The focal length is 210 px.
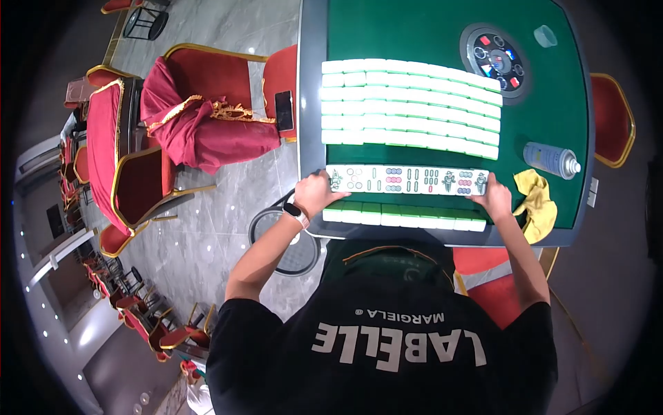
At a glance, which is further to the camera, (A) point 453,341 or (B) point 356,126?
(B) point 356,126

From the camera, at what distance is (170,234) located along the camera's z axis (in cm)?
179.5

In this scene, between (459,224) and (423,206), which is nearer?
(459,224)

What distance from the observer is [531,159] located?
1.170 feet

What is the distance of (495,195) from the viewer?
37.2 centimetres

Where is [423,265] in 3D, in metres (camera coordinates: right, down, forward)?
(0.166, 0.108, 0.385)

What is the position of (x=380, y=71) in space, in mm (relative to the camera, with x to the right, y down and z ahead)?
(81, -269, 343)

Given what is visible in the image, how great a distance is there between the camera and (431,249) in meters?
0.501

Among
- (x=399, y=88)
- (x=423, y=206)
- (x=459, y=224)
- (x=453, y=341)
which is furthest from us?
(x=423, y=206)

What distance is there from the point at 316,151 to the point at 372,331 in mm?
385

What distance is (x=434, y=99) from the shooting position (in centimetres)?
34.4

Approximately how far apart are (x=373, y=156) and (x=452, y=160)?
0.185 metres

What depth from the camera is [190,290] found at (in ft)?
6.975

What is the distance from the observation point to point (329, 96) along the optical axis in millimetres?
380

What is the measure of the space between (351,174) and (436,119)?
21.8 cm

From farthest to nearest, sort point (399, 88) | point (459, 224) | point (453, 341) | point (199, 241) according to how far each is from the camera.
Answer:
1. point (199, 241)
2. point (459, 224)
3. point (399, 88)
4. point (453, 341)

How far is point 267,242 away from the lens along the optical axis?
0.382 m

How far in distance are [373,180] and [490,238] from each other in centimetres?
37.3

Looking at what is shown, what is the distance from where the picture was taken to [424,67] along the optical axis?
32.1 cm

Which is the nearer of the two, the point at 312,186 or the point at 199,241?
the point at 312,186

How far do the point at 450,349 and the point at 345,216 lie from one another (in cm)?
33.6

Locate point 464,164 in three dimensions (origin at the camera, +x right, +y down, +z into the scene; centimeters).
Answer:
(28.9, -10.5, 41.7)

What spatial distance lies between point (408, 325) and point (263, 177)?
1340mm
